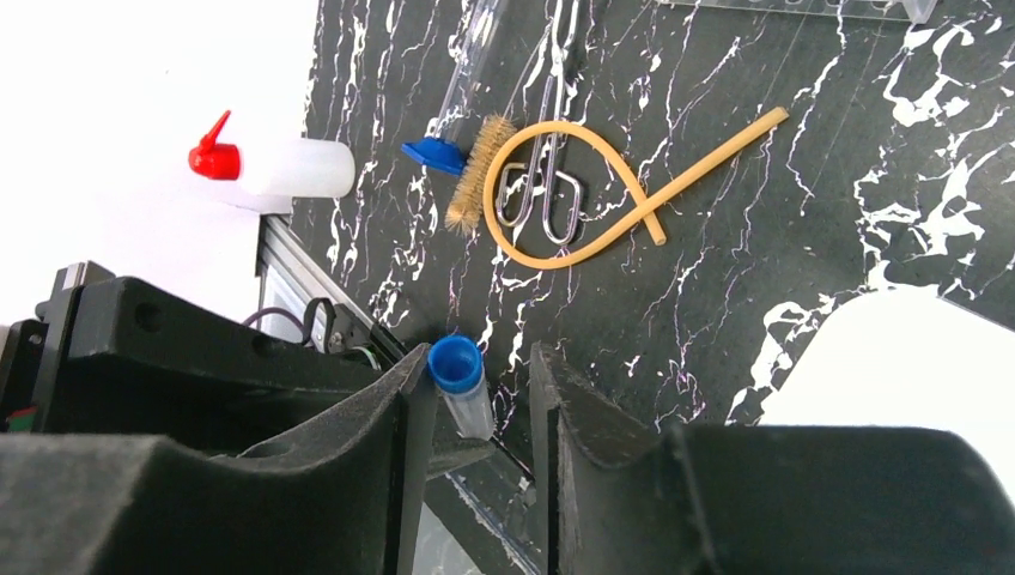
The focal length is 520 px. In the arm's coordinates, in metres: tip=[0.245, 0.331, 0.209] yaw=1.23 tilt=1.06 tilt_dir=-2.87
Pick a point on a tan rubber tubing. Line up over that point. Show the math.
Tan rubber tubing: at (643, 212)
Spot straight below the gripper: (742, 304)
Error right in the picture ≈ -0.053 m
Error up in the picture ≈ 0.051 m
Picture right, in the arm's axes = (cos(yaw), sin(yaw)) = (cos(1.23), sin(1.23)) = (0.334, 0.942)
Picture up, in the arm's axes = (-sin(yaw), cos(yaw)) = (-0.942, 0.334)
Move = error right × picture right + error up × picture up = -0.053 × (0.334, 0.942) + 0.051 × (-0.942, 0.334) = (-0.066, -0.033) m
Target = tip + move = (0.245, 0.331) + (-0.066, -0.033) = (0.179, 0.298) m
Distance to move = √((-0.066)² + (-0.033)²) = 0.074 m
Lined up before the move (within 0.02 m)? 0.074 ≥ 0.02, so no
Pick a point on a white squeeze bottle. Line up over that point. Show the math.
White squeeze bottle: at (280, 167)
Spot straight below the gripper: (742, 304)
Error right in the picture ≈ -0.403 m
Error up in the picture ≈ 0.112 m
Picture right, in the arm's axes = (cos(yaw), sin(yaw)) = (cos(1.23), sin(1.23)) = (0.334, 0.942)
Picture up, in the arm's axes = (-sin(yaw), cos(yaw)) = (-0.942, 0.334)
Move = error right × picture right + error up × picture up = -0.403 × (0.334, 0.942) + 0.112 × (-0.942, 0.334) = (-0.240, -0.342) m
Target = tip + move = (0.245, 0.331) + (-0.240, -0.342) = (0.005, -0.011) m
Distance to move = √((-0.240)² + (-0.342)²) = 0.418 m
Lined up before the move (within 0.02 m)? 0.418 ≥ 0.02, so no
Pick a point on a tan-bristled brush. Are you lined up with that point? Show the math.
Tan-bristled brush: at (463, 215)
Spot straight below the gripper: (742, 304)
Error right in the picture ≈ -0.206 m
Error up in the picture ≈ 0.057 m
Picture right, in the arm's axes = (cos(yaw), sin(yaw)) = (cos(1.23), sin(1.23)) = (0.334, 0.942)
Picture up, in the arm's axes = (-sin(yaw), cos(yaw)) = (-0.942, 0.334)
Move = error right × picture right + error up × picture up = -0.206 × (0.334, 0.942) + 0.057 × (-0.942, 0.334) = (-0.122, -0.175) m
Target = tip + move = (0.245, 0.331) + (-0.122, -0.175) = (0.123, 0.156) m
Distance to move = √((-0.122)² + (-0.175)²) = 0.213 m
Lined up (within 0.02 m)? 0.213 ≥ 0.02, so no
